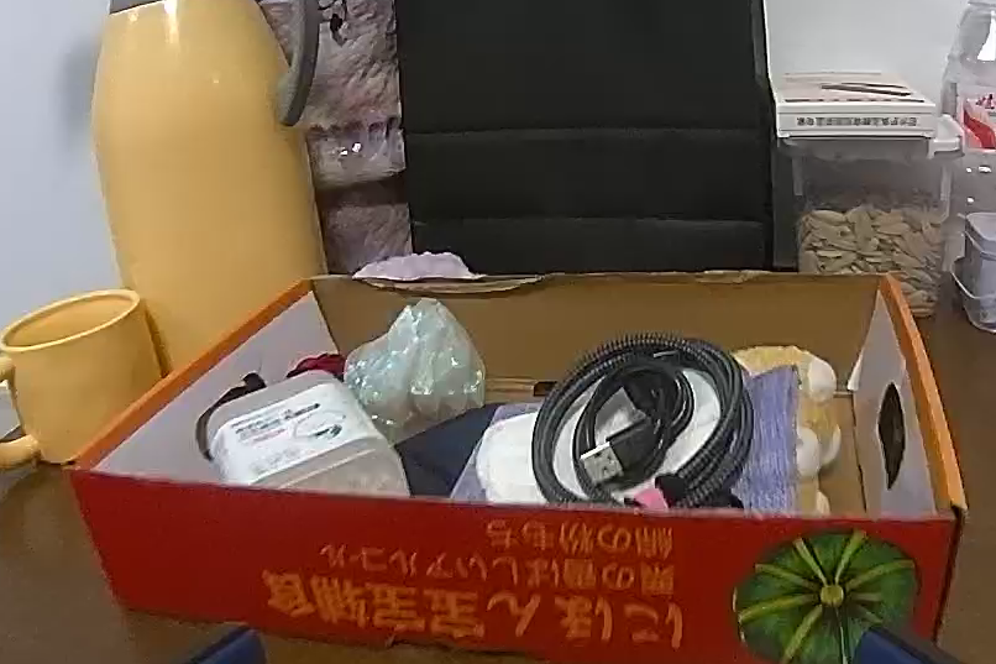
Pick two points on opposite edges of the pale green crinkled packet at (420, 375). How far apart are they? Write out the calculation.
Real size ≈ 5.0 cm
Endpoints: (387, 330), (451, 417)
Apparent size = sqrt((451 - 387)^2 + (417 - 330)^2) = 108 px
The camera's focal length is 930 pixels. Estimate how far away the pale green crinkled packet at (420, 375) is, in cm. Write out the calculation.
Distance = focal length * real size / apparent size = 930 * 5.0 / 108 = 43.1 cm
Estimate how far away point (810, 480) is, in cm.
34.3
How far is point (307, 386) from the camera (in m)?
0.377
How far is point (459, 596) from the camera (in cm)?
30.4
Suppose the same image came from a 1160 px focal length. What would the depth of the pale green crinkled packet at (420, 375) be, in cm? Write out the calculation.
Distance = focal length * real size / apparent size = 1160 * 5.0 / 108 = 53.7 cm
